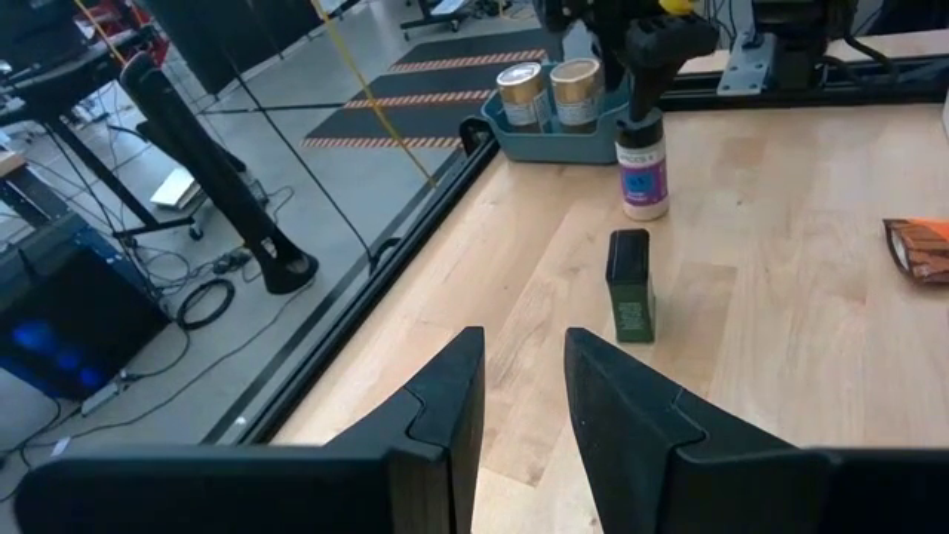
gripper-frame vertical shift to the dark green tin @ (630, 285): Down by 77 millimeters
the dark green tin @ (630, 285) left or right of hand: Right
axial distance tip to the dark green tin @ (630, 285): 239 millimeters
